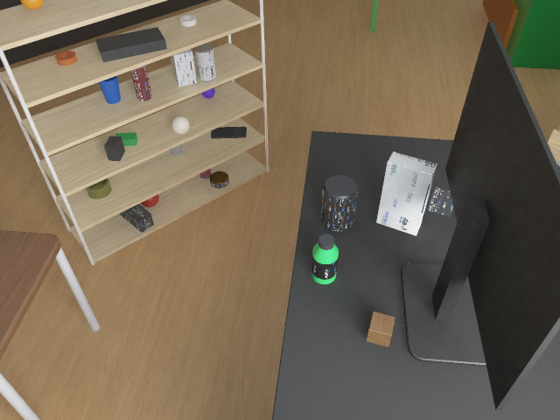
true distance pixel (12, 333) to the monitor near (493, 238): 44.4 in
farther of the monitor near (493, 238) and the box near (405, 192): the box
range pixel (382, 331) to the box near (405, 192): 11.8 in
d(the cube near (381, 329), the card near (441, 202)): 16.3 in
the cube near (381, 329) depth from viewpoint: 35.2 in
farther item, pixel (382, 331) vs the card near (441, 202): the card near (441, 202)
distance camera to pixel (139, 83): 67.7 in
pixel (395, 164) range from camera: 39.5 in
